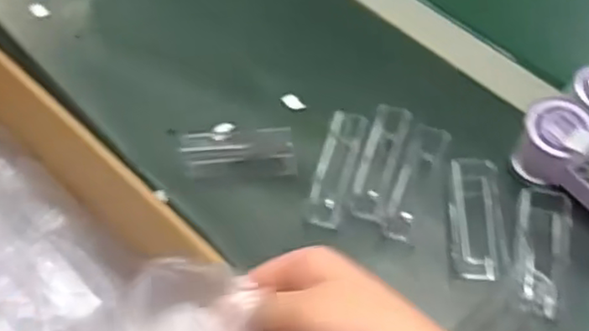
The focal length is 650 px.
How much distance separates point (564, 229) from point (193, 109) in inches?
13.60

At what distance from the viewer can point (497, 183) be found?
545mm

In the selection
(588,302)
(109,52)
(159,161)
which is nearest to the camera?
(588,302)

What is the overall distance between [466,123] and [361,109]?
99 millimetres

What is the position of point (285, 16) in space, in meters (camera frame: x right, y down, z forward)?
(-0.009, -0.156, 0.676)

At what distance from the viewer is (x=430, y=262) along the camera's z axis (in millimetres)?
525

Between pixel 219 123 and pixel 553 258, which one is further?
pixel 219 123

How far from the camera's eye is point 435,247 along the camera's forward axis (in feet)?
1.738

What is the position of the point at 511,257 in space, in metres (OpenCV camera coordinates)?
(0.171, 0.073, 0.509)

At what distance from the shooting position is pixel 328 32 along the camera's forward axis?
2.163ft

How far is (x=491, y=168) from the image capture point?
551 mm

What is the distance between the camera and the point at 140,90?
0.637m

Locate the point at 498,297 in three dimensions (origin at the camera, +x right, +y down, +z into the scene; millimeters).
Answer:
(156, 101, 494)

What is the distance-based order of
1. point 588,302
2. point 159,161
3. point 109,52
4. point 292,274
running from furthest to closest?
point 109,52
point 159,161
point 588,302
point 292,274

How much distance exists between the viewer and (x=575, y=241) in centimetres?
51.3

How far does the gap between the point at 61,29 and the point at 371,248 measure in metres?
0.406

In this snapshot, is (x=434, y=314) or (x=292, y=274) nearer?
(x=292, y=274)

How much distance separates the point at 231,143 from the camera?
1.957 ft

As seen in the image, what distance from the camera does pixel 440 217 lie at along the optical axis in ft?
1.773

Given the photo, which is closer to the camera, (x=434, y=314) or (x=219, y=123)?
(x=434, y=314)

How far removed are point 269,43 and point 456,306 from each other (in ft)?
1.043

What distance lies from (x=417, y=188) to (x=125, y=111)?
28.5 centimetres

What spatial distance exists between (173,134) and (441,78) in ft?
0.853
